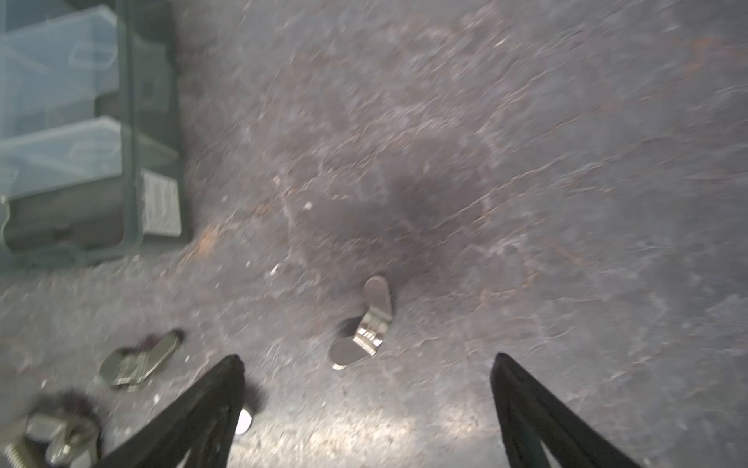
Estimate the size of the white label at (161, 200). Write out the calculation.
Actual span ~ 3.6 cm
Edges: (161, 175), (162, 235)
Span in pixels = sqrt((162 - 161)**2 + (235 - 175)**2) = 60 px
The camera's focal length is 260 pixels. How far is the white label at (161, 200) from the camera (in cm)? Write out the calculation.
Distance from the camera = focal length * actual span / span in pixels = 260 * 3.6 / 60 = 15.6 cm
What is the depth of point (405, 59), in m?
0.192
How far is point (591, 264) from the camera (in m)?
0.163
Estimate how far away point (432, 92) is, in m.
0.187
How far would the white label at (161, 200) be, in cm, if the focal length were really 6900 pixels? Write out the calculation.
Distance from the camera = focal length * actual span / span in pixels = 6900 * 3.6 / 60 = 414.0 cm
